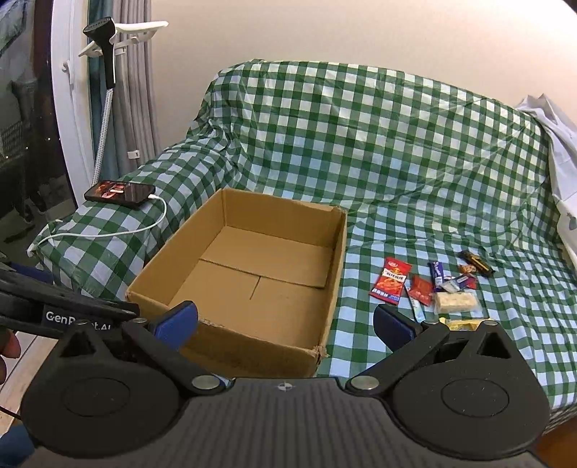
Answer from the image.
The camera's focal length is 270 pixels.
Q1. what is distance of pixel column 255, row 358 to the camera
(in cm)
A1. I'd estimate 31.7 centimeters.

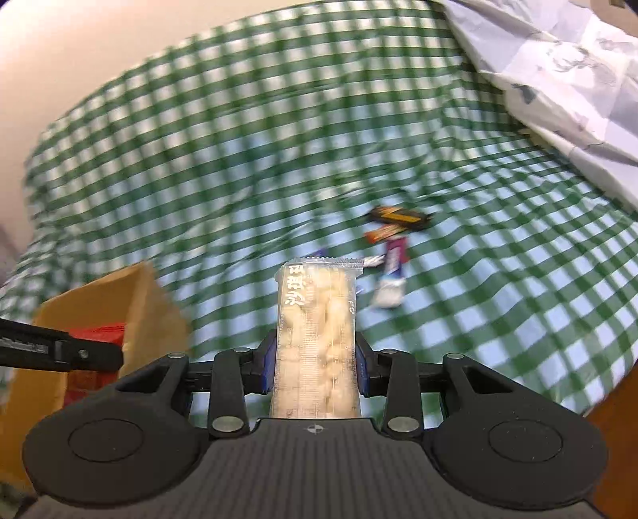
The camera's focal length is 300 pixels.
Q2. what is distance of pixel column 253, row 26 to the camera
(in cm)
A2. I'd estimate 49.0 centimeters.

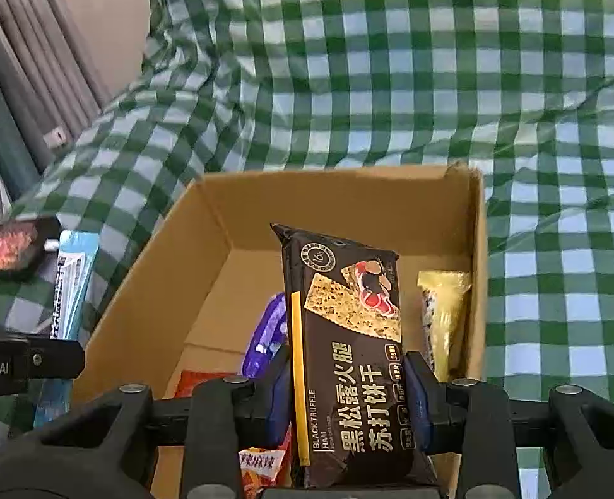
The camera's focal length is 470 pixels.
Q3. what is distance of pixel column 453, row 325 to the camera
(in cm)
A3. I'd estimate 32.4 centimeters.

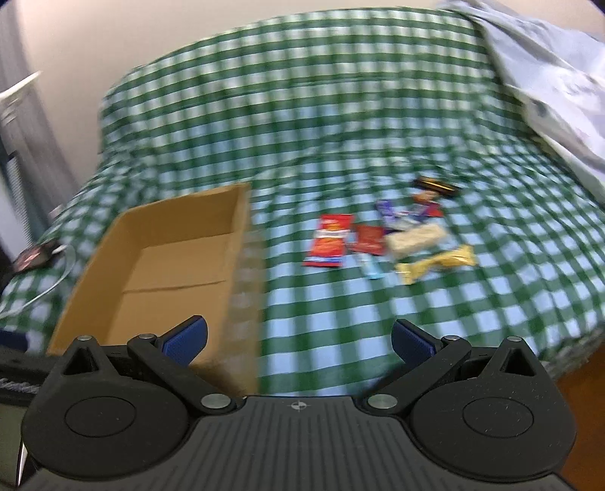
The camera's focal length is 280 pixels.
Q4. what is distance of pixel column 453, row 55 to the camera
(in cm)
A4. I'd estimate 59.2 centimeters.

